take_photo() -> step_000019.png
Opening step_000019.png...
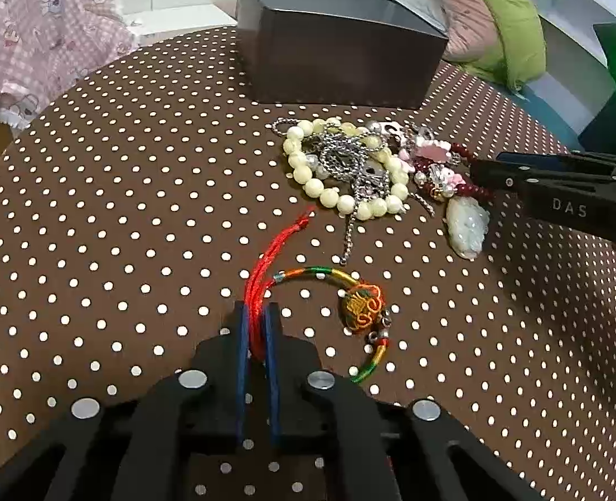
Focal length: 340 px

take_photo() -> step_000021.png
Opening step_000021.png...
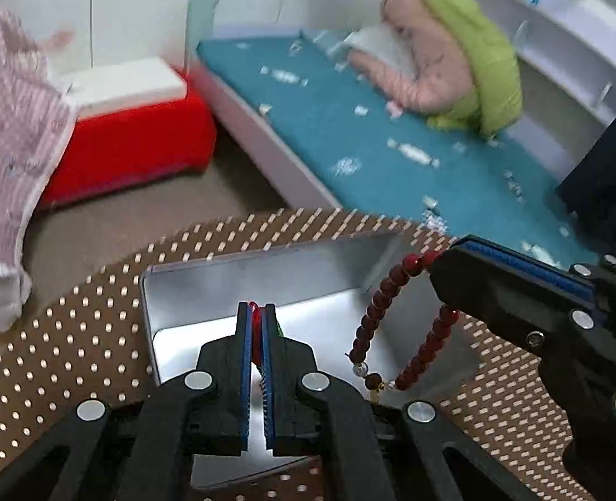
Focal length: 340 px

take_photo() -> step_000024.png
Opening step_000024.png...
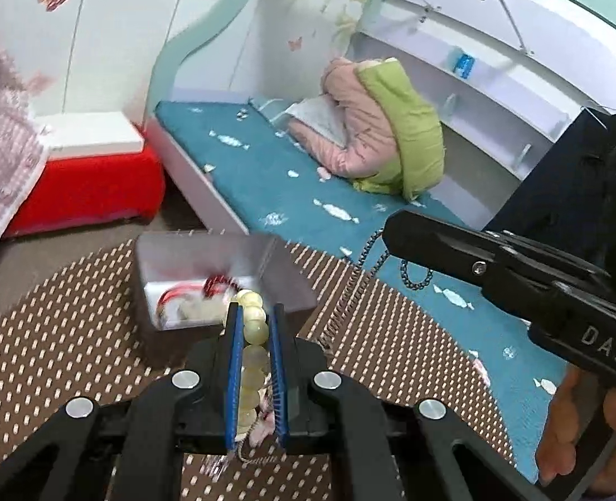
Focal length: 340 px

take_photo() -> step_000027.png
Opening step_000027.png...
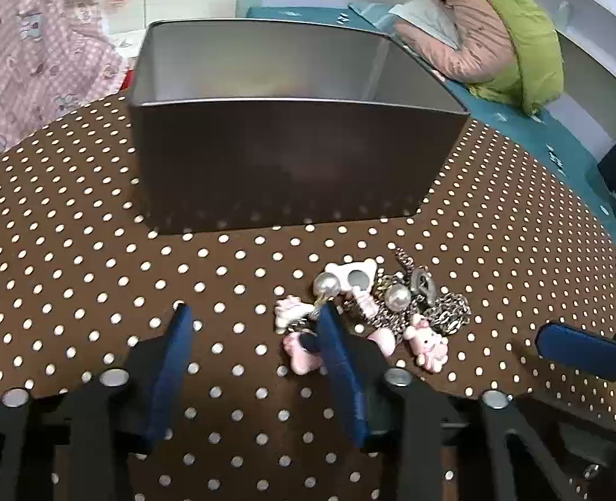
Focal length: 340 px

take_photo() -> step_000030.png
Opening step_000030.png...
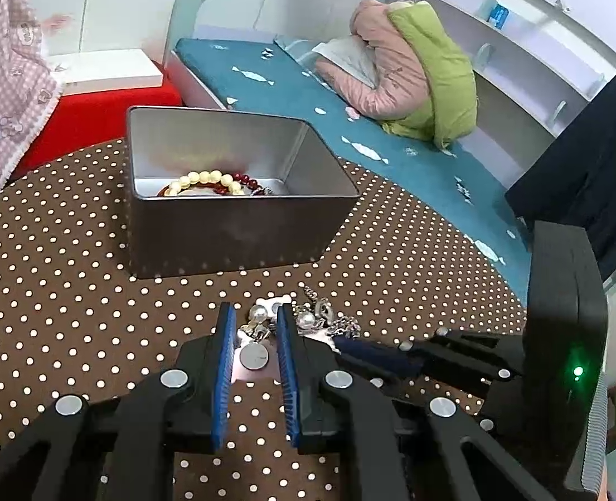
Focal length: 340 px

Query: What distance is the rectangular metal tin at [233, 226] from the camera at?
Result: roughly 7.5 inches
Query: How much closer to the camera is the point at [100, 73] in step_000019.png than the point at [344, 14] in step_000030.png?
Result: 54.0 inches
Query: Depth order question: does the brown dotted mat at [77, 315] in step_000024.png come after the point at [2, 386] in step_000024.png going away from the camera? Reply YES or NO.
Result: YES
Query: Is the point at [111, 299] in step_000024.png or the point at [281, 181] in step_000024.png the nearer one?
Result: the point at [111, 299] in step_000024.png
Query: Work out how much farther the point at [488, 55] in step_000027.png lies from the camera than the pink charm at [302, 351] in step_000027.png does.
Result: roughly 32.0 inches
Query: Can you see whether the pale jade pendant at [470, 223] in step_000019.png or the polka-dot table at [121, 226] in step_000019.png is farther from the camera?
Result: the pale jade pendant
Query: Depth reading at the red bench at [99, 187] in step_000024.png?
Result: roughly 41.4 inches
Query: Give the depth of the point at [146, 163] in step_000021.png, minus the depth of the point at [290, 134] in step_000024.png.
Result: -19.6 inches
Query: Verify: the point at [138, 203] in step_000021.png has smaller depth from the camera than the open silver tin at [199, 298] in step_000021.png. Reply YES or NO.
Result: NO
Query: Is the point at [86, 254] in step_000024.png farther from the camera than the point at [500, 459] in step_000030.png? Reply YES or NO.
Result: YES
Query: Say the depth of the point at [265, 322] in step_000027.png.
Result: roughly 5.2 inches
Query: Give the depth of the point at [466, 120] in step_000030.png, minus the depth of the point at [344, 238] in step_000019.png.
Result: 43.1 inches
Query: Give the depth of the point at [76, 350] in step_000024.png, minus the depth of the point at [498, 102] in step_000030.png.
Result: -45.2 inches
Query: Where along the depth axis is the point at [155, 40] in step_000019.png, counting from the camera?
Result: roughly 36.1 inches
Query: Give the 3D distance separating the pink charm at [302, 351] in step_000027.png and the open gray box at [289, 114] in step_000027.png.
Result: roughly 3.3 inches
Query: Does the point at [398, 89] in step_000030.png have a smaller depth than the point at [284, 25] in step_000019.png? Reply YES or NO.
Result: NO
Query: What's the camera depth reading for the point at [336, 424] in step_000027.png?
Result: roughly 4.5 inches
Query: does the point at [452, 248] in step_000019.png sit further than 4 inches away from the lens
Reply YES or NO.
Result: YES
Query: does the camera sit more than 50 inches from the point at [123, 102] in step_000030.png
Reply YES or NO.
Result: NO
